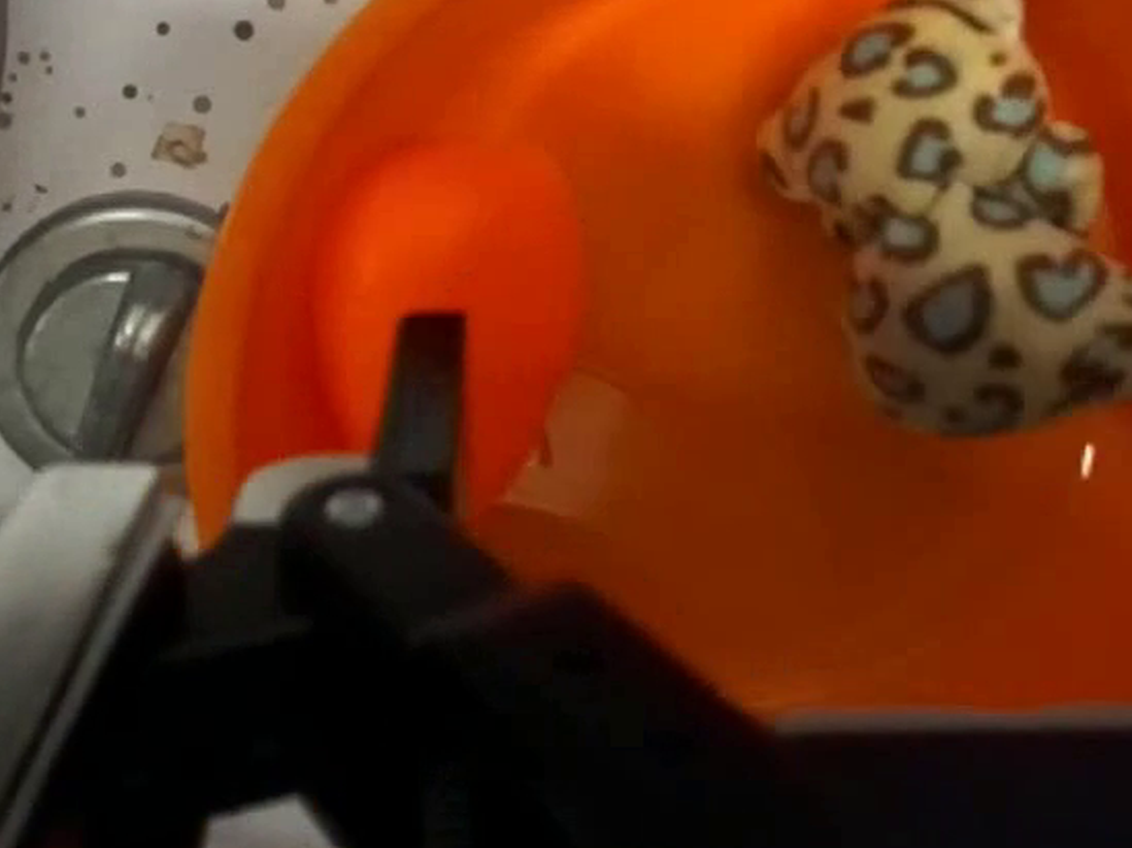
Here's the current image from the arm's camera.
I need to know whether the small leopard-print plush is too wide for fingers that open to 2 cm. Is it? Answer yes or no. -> yes
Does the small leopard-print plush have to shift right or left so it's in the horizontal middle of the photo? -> left
